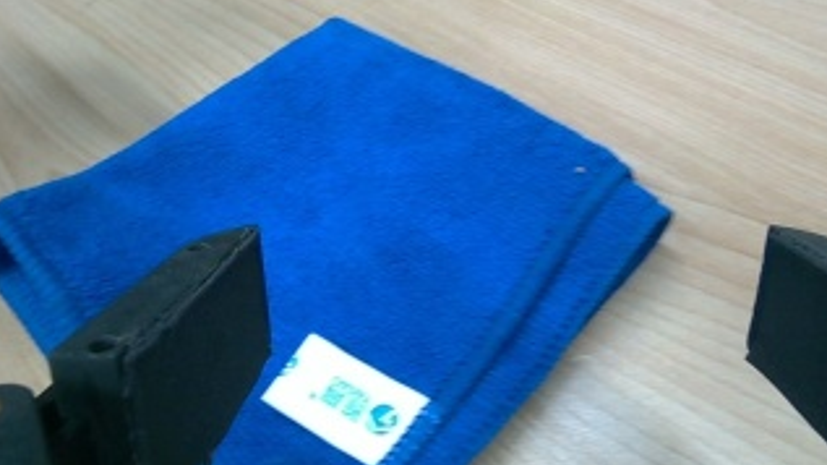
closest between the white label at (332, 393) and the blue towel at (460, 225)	The white label.
